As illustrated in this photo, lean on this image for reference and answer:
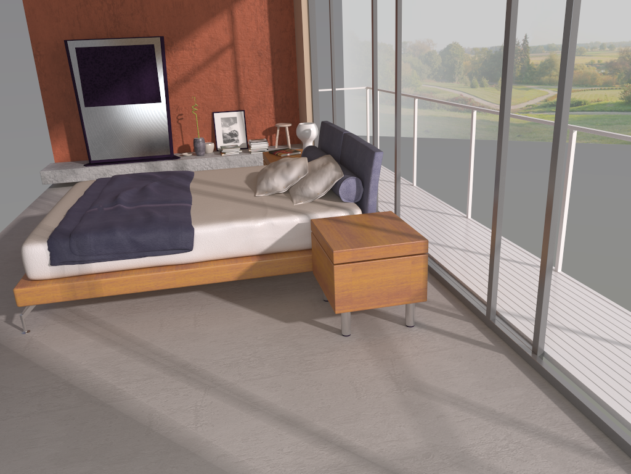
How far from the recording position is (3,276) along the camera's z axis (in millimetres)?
4401

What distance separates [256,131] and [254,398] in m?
5.88

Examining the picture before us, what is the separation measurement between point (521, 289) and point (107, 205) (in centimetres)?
297

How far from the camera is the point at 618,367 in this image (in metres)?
2.70

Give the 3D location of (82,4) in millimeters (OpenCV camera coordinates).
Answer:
(-3018, -3010, 7090)

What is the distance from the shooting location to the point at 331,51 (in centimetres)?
639

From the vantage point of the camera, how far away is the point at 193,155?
25.3ft

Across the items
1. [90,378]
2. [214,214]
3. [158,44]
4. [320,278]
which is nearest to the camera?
[90,378]

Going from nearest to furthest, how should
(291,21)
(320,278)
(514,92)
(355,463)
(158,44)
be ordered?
(355,463), (320,278), (158,44), (291,21), (514,92)

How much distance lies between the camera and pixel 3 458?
7.80ft

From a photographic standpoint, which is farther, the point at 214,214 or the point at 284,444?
the point at 214,214

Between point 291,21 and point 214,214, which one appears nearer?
point 214,214

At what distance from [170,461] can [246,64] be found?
640 cm

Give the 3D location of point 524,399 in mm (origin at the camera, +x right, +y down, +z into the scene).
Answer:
(997, 773, 2613)

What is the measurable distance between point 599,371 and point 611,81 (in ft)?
69.0

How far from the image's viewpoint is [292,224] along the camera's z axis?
3678 mm

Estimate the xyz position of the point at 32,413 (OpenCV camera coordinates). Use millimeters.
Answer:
(-1383, 862, 2669)

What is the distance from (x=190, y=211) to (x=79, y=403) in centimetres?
156

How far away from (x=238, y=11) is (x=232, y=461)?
21.7ft

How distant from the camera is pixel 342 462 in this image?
2.27 m

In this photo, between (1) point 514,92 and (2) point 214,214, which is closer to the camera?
(2) point 214,214

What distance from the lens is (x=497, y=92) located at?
22.2 metres

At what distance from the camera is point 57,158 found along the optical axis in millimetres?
7602
